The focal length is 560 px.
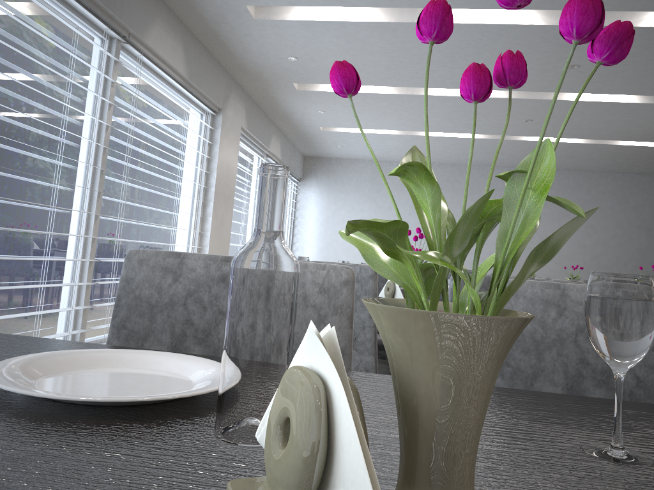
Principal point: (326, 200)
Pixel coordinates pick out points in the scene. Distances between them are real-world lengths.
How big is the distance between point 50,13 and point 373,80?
3.08 meters

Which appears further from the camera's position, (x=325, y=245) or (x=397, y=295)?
(x=325, y=245)

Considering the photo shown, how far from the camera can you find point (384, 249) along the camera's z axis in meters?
0.29

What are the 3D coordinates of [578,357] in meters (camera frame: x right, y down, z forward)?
(0.35, 0.22, 0.79)

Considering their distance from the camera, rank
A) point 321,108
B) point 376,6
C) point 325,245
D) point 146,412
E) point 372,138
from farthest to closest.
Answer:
point 325,245 > point 372,138 > point 321,108 > point 376,6 > point 146,412

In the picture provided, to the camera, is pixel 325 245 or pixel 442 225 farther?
pixel 325 245

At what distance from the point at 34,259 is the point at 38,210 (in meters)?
0.32

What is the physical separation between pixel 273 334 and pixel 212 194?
501 centimetres

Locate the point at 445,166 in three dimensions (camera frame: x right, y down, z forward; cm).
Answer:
(195, -56, 929)

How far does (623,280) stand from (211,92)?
16.1 feet

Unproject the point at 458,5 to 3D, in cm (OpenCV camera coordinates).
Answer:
(87, -128, 371)

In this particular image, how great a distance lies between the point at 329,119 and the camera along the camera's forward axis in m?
6.99

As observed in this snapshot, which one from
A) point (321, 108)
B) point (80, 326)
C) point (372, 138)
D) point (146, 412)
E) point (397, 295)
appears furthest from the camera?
point (372, 138)

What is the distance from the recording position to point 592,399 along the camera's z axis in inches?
24.8

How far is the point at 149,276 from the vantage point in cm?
89

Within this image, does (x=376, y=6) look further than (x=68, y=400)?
Yes

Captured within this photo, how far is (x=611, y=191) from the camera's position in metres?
8.89

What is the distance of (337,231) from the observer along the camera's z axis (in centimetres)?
941

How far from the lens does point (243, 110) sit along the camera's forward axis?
19.7 ft

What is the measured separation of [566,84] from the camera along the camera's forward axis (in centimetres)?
505

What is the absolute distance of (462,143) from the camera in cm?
773

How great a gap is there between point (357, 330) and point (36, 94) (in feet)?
7.80

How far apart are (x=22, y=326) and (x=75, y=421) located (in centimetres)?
298
